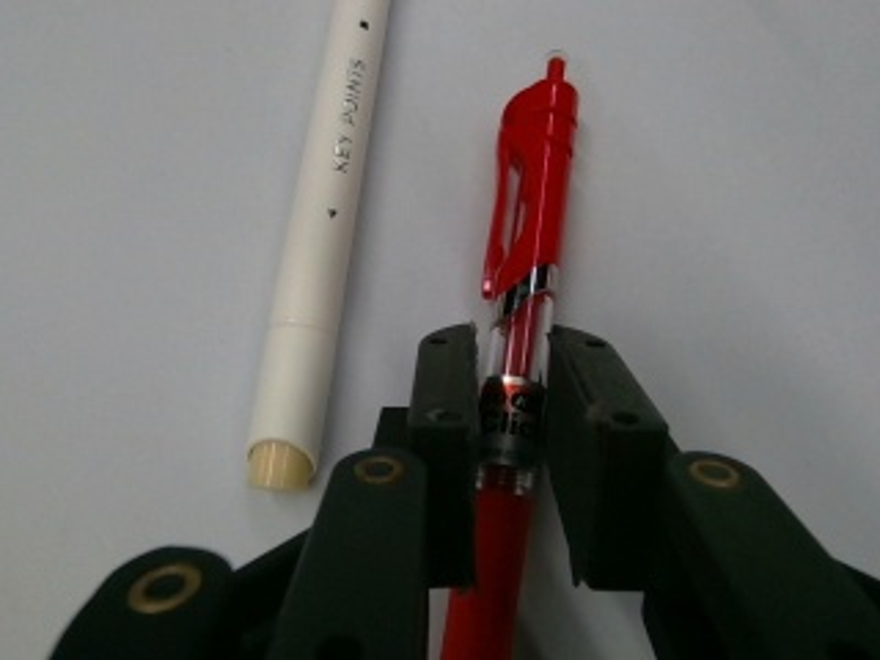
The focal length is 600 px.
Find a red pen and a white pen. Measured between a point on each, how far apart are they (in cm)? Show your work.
Red pen: pixel (534, 166), depth ≈ 12.0 cm
White pen: pixel (323, 221), depth ≈ 11.6 cm
Difference in the image plane ≈ 4.3 cm
Depth difference = 12.0 − 11.6 = 0.4 cm
Total distance = √(difference in the image plane² + depth difference²) = √(4.3² + 0.4²) = 4.3 cm
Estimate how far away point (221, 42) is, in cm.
14.3
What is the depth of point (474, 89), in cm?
13.8
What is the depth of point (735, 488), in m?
0.063
